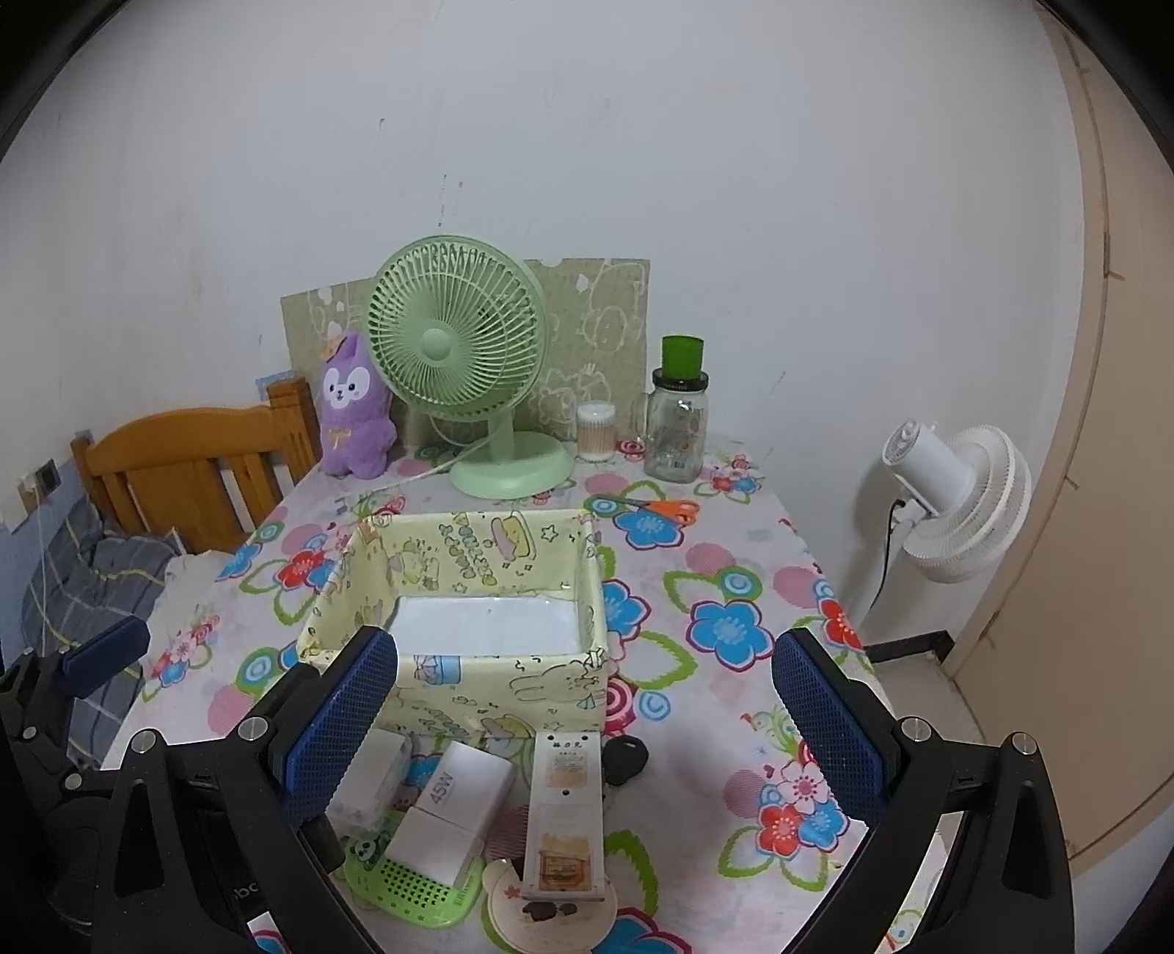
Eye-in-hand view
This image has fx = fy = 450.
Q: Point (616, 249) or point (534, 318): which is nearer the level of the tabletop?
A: It's point (534, 318).
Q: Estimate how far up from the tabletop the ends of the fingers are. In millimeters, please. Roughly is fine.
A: The tips are 198 mm up.
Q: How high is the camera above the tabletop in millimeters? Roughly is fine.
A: It's 298 mm up.
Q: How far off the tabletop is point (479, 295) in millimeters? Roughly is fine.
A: It's 257 mm up.
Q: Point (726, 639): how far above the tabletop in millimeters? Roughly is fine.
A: It's 0 mm up.
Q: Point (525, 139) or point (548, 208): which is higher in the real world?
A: It's point (525, 139).
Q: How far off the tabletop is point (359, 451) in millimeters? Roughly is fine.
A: It's 45 mm up.
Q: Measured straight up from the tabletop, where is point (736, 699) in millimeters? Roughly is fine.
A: It's 0 mm up.
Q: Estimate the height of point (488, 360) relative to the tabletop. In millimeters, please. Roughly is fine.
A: Its height is 190 mm.
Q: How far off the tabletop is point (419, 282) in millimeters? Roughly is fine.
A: Its height is 277 mm.
